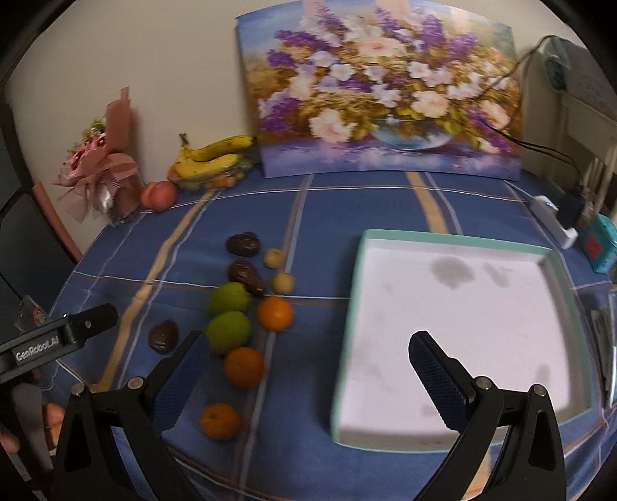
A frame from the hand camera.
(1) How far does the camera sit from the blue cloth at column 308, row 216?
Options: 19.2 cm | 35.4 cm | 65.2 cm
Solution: 35.4 cm
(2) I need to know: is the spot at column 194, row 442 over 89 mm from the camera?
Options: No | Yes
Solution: Yes
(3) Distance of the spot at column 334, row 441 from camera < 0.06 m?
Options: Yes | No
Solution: No
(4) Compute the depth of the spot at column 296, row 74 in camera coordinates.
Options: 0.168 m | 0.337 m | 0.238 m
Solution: 0.337 m
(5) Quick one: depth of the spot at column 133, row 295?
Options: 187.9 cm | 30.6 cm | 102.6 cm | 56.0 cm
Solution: 30.6 cm
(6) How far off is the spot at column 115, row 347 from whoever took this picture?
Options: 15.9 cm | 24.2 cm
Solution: 24.2 cm
